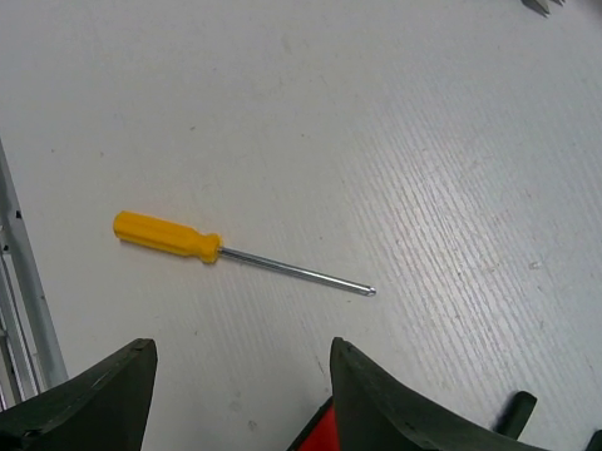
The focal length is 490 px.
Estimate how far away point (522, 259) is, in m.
0.27
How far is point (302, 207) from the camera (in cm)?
29.6
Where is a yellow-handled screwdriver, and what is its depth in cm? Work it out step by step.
Position in the image: (138, 228)
Endpoints: (115, 223), (375, 291)
Apparent span = √((375 − 115)² + (291 − 223)²) = 269 px
Physical span ≈ 16.3 cm
Distance from the camera = focal length × physical span / apparent span = 490 × 16.3 / 269 = 29.7 cm
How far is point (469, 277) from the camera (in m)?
0.27
